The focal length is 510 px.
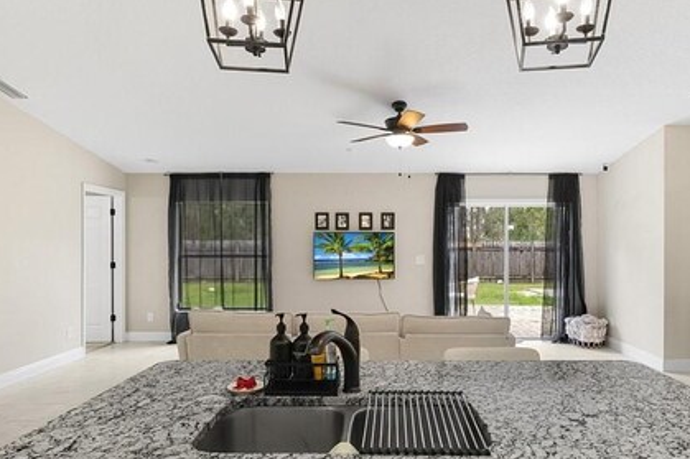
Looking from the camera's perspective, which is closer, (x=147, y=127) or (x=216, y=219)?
(x=147, y=127)

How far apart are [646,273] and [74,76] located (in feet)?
20.2

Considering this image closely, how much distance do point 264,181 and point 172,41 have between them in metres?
3.54

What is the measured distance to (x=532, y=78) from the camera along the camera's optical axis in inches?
172

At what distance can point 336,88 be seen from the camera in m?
4.71

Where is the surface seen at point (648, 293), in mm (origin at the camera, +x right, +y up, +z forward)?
(3474, -735, 5620)

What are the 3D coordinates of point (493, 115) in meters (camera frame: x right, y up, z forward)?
(1.54, 1.17, 5.22)

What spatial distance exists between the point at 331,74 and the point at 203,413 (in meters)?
3.52

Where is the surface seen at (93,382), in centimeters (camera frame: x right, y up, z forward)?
(-250, -154, 534)

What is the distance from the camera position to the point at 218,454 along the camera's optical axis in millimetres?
1164

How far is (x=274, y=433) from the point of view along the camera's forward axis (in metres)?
1.60

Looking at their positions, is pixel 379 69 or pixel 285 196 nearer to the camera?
pixel 379 69

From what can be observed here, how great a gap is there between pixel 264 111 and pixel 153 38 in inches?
57.7

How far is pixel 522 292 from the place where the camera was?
23.9ft

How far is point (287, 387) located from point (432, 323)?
2.70m

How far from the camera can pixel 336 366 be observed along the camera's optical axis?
1.67m

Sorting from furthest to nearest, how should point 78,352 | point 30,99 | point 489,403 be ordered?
1. point 78,352
2. point 30,99
3. point 489,403

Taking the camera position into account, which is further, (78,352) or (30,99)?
(78,352)

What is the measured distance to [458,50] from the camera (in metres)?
3.99

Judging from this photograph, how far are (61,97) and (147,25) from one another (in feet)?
6.06

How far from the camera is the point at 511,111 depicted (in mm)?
5071

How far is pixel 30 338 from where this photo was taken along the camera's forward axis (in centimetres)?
570

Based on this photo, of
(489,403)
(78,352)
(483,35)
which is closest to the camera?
(489,403)
